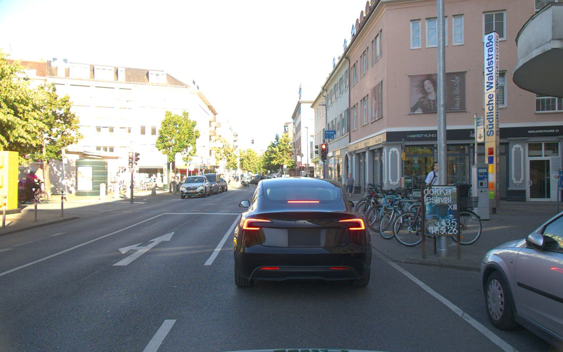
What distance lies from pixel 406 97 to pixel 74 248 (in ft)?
69.4

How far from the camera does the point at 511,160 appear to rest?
83.1 ft

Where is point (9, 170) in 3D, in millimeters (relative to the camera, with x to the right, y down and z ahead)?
(-11177, -116, 19128)

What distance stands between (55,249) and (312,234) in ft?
22.8

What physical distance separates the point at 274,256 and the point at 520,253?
8.73 ft

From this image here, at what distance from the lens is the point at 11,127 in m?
20.6

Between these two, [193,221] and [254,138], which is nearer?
[193,221]

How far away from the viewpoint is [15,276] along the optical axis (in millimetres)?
7369

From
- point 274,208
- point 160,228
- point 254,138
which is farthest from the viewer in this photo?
point 254,138

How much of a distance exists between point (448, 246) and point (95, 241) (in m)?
8.08

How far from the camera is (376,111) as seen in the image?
29.9 meters

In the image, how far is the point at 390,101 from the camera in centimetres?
2738

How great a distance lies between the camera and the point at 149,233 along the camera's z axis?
1268cm

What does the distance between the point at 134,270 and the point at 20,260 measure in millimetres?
3071

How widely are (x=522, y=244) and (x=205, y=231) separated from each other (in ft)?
31.1

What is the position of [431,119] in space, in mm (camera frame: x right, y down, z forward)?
(8197, -2882, 26661)

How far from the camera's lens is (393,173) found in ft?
89.3

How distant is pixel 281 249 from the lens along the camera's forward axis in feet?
18.5

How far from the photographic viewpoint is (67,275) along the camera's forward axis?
7.32 meters

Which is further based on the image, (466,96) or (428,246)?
(466,96)

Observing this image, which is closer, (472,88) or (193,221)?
(193,221)

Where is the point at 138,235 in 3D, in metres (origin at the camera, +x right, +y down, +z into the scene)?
(-3.82, 1.54, 12.26)

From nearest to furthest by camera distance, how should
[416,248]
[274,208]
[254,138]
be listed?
[274,208] → [416,248] → [254,138]
